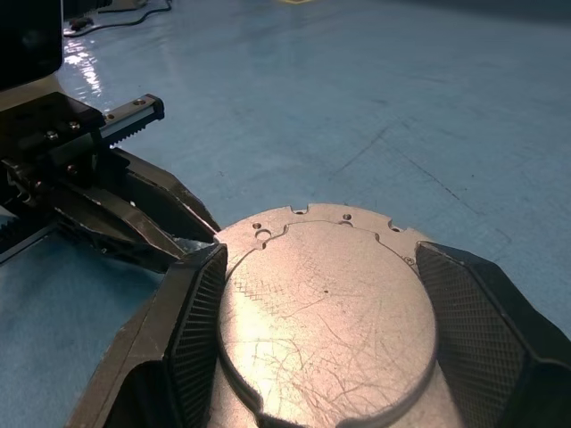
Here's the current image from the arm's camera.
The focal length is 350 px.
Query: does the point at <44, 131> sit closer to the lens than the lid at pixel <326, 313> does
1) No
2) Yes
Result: 1
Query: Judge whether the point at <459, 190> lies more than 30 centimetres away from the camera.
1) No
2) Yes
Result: 1
